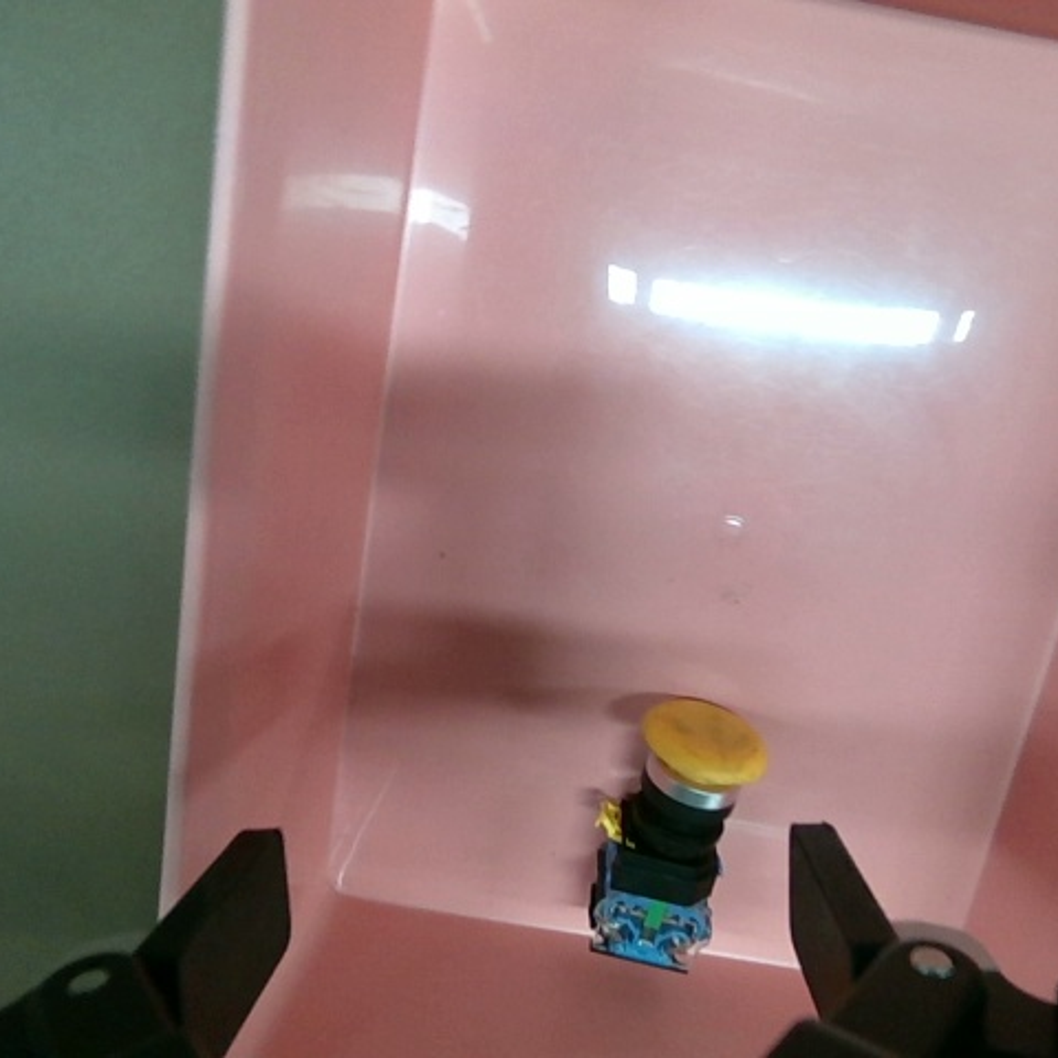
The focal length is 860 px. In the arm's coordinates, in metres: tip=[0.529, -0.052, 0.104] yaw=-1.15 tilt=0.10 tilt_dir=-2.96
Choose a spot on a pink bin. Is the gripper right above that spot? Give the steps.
Pink bin: pixel (807, 364)
Going straight down, the gripper lands at: (565, 650)
Gap right in the picture ≈ 0.072 m
Gap up in the picture ≈ 0.088 m
Picture right, in the arm's axes = (cos(yaw), sin(yaw)) = (cos(-1.15), sin(-1.15)) = (0.408, -0.913)
Picture up, in the arm's axes = (-sin(yaw), cos(yaw)) = (0.913, 0.408)
Move = gap right * picture right + gap up * picture up = 0.072 * (0.408, -0.913) + 0.088 * (0.913, 0.408) = (0.110, -0.030) m
New position = tip + move = (0.529, -0.052) + (0.110, -0.030) = (0.639, -0.082) m
Length of the move = sqrt(0.110^2 + (-0.030)^2) = 0.114 m
Lined up (within 0.02 m)? 0.114 >= 0.02, so no
